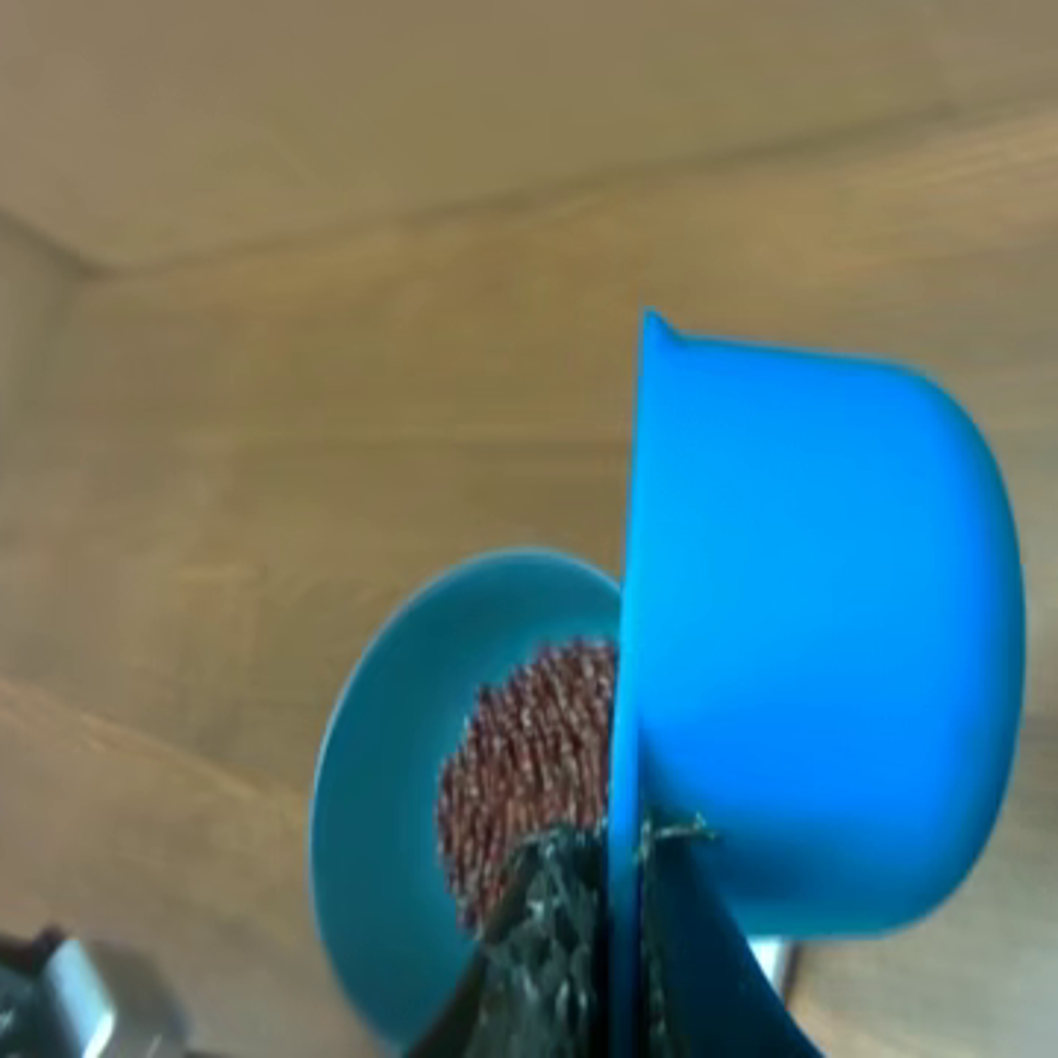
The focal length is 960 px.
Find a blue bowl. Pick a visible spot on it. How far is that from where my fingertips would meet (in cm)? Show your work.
Where the fingertips would meet: pixel (633, 875), depth ≈ 9.5 cm
Blue bowl: pixel (515, 601), depth ≈ 36.7 cm
Ahead = object depth - fingertip depth = 36.7 - 9.5 = 27.2 cm
Right of the fingertips ≈ -4.6 cm
Down from the fingertips ≈ -0.6 cm
Straight-line distance = sqrt(ahead^2 + right^2 + down^2) = sqrt(27.2^2 + (-4.6)^2 + (-0.6)^2) = 27.6 cm
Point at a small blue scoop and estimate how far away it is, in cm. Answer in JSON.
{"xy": [824, 568], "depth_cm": 9.9}
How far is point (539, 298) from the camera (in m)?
0.55
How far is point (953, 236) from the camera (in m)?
0.41
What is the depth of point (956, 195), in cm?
41.8
